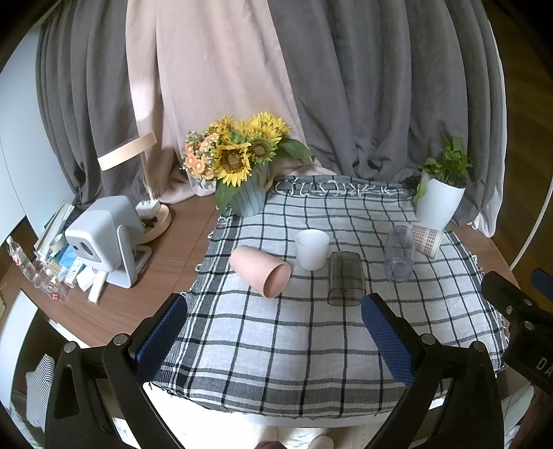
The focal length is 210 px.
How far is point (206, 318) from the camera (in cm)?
36.1
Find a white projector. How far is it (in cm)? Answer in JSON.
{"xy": [104, 238], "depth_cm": 33.3}
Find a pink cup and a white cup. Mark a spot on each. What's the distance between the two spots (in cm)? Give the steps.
Pink cup: at (261, 271), depth ≈ 35.9 cm
White cup: at (312, 249), depth ≈ 39.0 cm
Difference across the image ≈ 9.9 cm
Depth difference = 39.0 - 35.9 = 3.1 cm
Total distance = √(difference across the image² + depth difference²) = √(9.9² + 3.1²) = 10.4 cm
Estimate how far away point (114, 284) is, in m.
0.422
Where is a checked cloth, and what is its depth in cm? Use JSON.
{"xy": [294, 338], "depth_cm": 32.3}
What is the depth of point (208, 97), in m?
0.482
